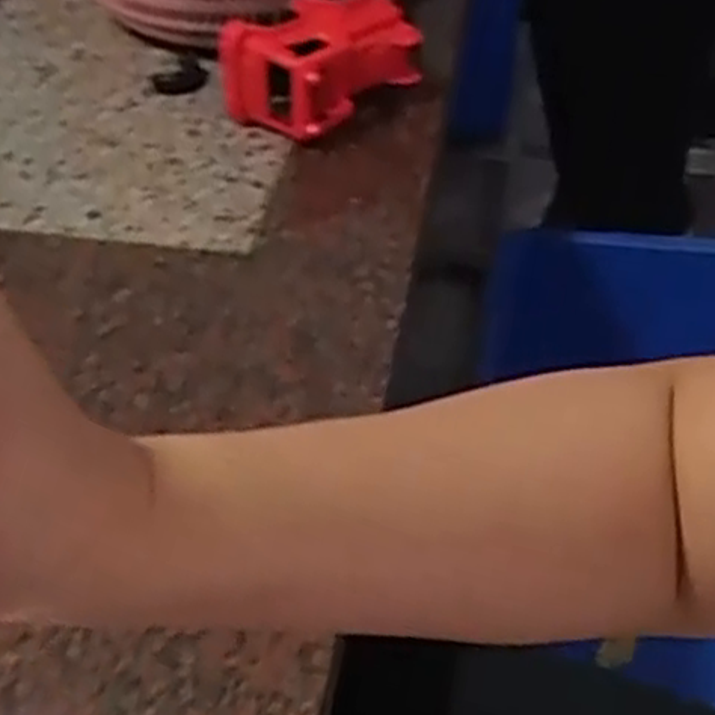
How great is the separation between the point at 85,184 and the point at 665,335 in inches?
29.81

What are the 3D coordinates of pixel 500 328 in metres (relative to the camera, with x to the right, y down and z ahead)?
(0.177, -0.036, 1.334)

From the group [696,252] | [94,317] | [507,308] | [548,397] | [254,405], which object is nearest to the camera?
[548,397]

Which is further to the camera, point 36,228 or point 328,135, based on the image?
point 328,135

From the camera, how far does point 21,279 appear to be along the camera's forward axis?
0.712 metres

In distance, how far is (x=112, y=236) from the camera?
0.756 m

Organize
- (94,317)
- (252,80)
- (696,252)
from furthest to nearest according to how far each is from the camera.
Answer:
(696,252) > (252,80) > (94,317)

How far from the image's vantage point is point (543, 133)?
210.7 centimetres

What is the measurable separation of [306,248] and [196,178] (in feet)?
0.402

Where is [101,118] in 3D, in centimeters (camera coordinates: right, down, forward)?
(-20.8, -19.4, 87.6)

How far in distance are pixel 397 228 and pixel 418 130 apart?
0.144 m

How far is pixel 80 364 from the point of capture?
0.649 metres

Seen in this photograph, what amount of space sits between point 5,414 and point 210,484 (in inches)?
2.59

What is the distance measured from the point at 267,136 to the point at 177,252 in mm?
154

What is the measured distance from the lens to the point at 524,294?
128.2 cm

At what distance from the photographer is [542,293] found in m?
1.276

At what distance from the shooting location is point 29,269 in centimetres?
72.1

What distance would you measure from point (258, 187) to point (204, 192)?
1.59 inches

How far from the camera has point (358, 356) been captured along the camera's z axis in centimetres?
65.5

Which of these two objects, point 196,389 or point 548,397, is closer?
point 548,397

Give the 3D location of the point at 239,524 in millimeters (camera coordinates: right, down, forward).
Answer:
(-27, 38, 244)

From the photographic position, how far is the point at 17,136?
86.0 cm

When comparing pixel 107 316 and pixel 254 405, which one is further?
pixel 107 316
